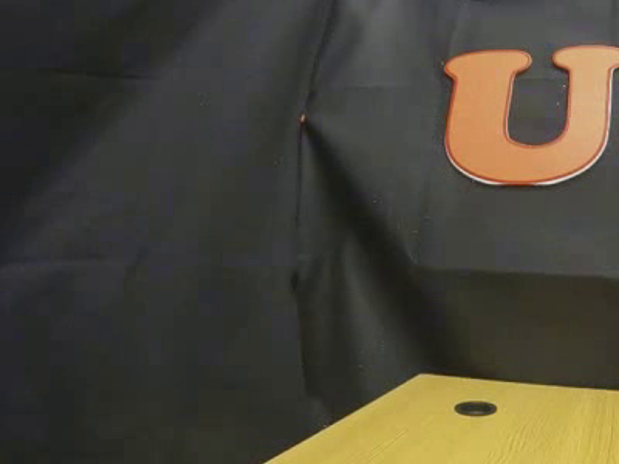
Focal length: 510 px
**Question:** In the actual world, point <225, 191> is how far from point <181, 429>? Give it in m. Format: JSON
**Answer:** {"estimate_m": 0.424}

**Question:** What's the z-distance of point <344, 446> from the camera? Give it in m. Format: JSON
**Answer:** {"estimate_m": 0.465}

**Question:** Report the point-to-point distance between point <344, 373> and point <260, 328>. Give it in m. Format: JSON
**Answer:** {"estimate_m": 0.182}

**Question:** What's the depth of point <181, 429> in this frame? Give it in m. Format: JSON
**Answer:** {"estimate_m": 0.725}

**Question:** Which is nearer in depth, point <356, 59> or point <183, 220>? Format: JSON
**Answer:** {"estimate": "point <183, 220>"}

**Question:** Depth to point <260, 328>, please. Give it in m. Format: JSON
**Answer:** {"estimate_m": 0.839}

**Question:** Compute the depth of point <344, 373> in camera coordinates. Give it in m. Format: JSON
**Answer:** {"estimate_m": 0.867}

